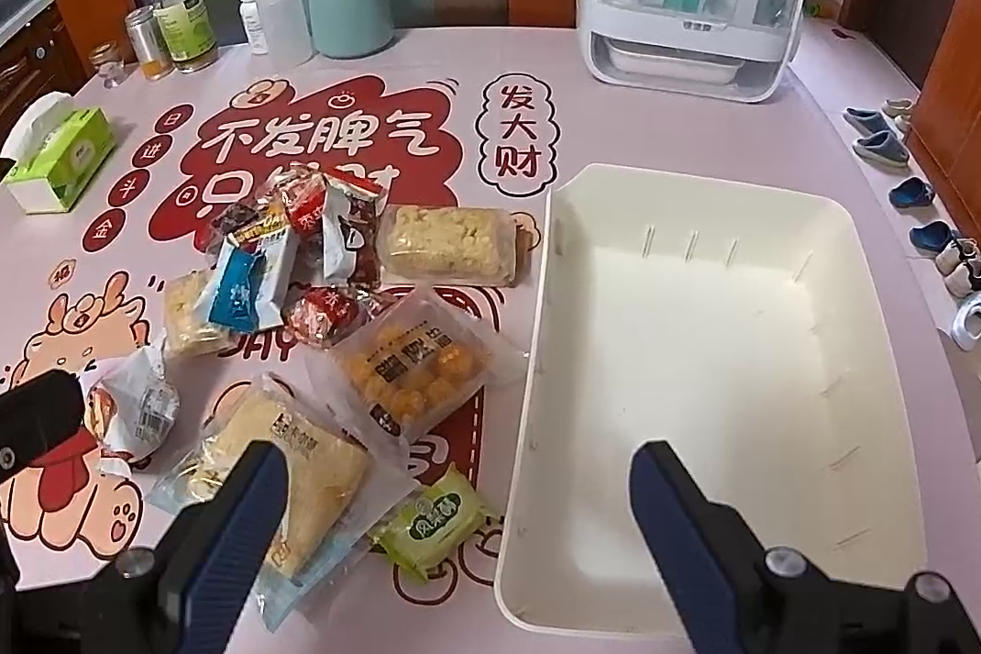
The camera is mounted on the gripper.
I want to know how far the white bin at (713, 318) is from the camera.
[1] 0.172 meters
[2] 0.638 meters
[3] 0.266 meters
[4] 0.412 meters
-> [4]
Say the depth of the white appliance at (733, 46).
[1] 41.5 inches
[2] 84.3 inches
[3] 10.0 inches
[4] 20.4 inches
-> [4]
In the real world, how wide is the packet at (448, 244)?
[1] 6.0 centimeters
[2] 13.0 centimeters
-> [1]
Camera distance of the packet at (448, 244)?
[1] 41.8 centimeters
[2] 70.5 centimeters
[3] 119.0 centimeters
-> [1]
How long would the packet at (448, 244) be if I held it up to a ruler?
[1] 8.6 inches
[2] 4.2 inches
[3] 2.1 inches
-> [2]
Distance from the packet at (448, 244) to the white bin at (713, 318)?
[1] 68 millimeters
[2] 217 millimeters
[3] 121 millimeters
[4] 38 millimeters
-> [2]
